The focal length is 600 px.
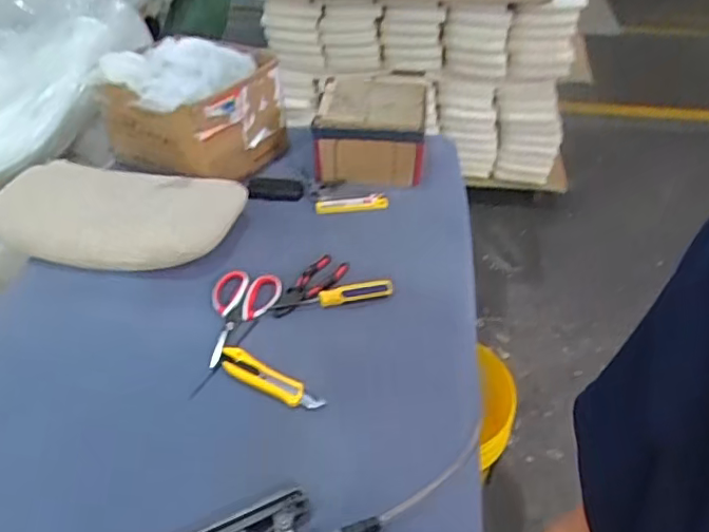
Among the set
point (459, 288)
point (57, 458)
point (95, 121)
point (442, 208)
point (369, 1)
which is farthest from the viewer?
point (369, 1)

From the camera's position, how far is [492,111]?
2.00 meters

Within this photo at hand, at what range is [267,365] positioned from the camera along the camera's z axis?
2.776 ft

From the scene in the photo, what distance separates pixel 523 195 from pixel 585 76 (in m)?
0.47

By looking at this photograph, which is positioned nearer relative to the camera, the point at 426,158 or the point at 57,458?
the point at 57,458

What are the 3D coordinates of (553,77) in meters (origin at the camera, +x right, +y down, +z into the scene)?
(0.607, -0.575, 1.846)

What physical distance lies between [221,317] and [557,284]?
1365 mm

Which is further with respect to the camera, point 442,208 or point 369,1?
point 369,1

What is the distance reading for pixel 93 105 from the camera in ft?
4.21

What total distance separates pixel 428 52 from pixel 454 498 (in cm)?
142.2

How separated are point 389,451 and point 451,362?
0.16 meters

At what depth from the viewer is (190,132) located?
44.51 inches

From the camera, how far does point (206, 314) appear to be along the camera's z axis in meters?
0.92

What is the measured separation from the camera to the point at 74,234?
3.390ft

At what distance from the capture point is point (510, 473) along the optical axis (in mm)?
1497

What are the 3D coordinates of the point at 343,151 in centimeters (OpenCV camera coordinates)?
(-2.1, -21.4, 113.2)

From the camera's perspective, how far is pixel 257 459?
821mm

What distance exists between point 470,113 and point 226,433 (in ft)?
4.97

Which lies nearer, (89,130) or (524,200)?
(89,130)

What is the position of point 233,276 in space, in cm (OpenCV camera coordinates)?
(-19.6, 1.6, 98.3)

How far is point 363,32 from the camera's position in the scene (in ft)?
6.09

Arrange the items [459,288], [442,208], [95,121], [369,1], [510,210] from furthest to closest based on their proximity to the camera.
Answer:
[510,210]
[369,1]
[95,121]
[442,208]
[459,288]

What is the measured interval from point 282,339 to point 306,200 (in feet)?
1.19
